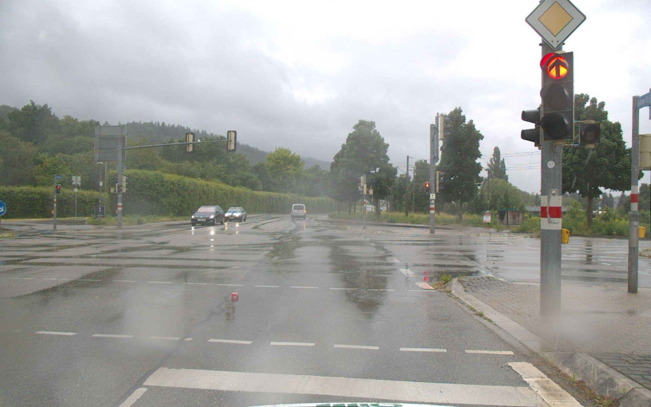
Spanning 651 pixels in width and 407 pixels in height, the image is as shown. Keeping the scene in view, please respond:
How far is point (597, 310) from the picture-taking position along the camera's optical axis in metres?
8.02

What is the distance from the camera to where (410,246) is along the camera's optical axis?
65.2 ft

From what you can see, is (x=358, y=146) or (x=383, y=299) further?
(x=358, y=146)

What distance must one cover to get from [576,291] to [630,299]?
1073 mm

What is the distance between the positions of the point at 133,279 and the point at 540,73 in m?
8.17

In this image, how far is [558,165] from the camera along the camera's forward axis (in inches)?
1527

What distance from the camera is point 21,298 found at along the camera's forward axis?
28.2 ft

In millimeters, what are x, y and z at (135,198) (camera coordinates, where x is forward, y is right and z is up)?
(48017, -17127, 126)

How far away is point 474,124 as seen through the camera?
44084mm

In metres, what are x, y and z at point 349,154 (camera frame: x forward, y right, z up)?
(53.45, 1.85, 4.28)

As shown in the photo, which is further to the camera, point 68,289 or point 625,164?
point 625,164

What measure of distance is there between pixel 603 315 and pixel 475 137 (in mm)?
38812

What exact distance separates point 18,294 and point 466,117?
134 ft

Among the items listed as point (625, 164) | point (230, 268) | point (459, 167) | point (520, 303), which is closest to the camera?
point (520, 303)

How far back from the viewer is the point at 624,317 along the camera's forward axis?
24.6 feet

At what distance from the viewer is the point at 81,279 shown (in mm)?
10770

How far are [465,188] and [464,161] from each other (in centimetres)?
351

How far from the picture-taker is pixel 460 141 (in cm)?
4479

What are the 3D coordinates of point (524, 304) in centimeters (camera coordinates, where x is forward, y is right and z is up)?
(845, 298, -152)

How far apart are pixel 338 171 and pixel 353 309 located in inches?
2220

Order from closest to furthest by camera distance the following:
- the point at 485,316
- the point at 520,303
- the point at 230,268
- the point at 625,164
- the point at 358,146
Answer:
the point at 485,316, the point at 520,303, the point at 230,268, the point at 625,164, the point at 358,146

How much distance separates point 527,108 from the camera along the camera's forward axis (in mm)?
7917

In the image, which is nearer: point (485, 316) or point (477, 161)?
point (485, 316)
